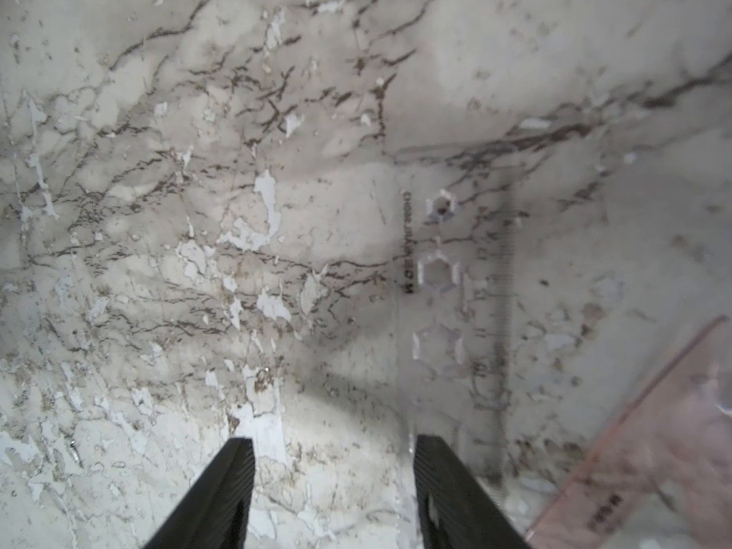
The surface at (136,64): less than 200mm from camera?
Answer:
yes
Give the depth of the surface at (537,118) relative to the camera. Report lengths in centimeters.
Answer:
Depth: 8.5cm.
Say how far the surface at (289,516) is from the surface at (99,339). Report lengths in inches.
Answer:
~4.1in
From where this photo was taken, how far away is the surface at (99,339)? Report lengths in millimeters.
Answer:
About 132mm from the camera.
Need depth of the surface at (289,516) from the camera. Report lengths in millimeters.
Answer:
124mm from the camera.
